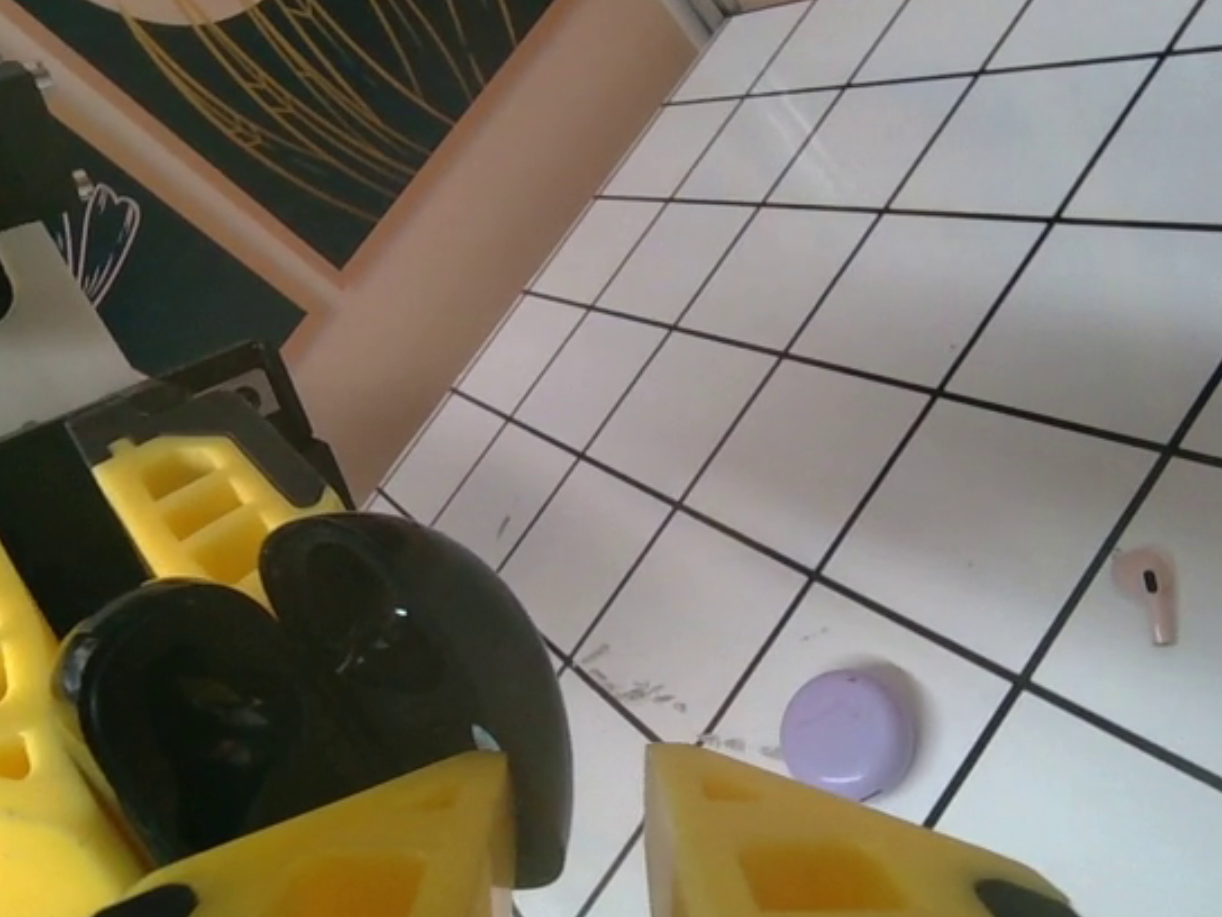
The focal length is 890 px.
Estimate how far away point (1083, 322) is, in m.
0.368
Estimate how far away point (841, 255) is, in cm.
49.4
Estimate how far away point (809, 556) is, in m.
0.398
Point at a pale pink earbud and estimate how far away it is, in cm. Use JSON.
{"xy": [1144, 578], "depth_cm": 28.7}
